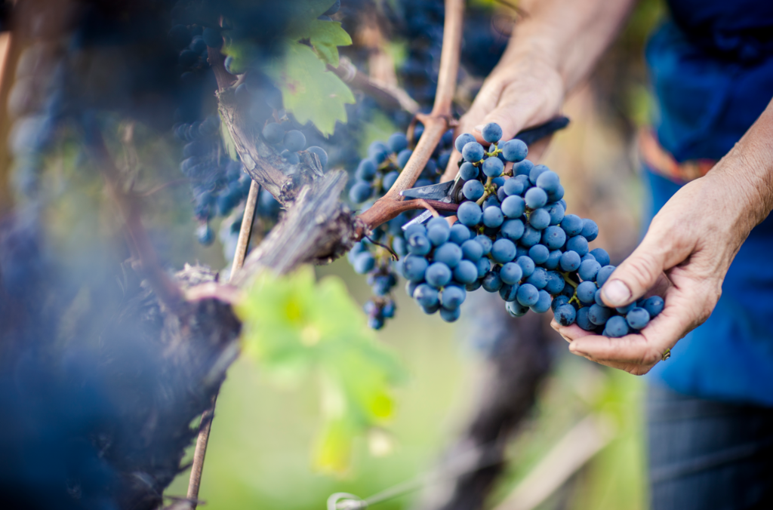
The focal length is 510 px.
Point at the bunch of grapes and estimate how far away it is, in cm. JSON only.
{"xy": [515, 246], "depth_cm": 34.3}
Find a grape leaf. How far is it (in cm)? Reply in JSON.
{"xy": [324, 351], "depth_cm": 25.0}
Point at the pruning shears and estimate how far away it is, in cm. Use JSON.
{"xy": [457, 183], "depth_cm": 35.8}
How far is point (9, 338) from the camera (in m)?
0.317
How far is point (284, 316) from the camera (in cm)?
25.2
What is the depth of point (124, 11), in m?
0.472
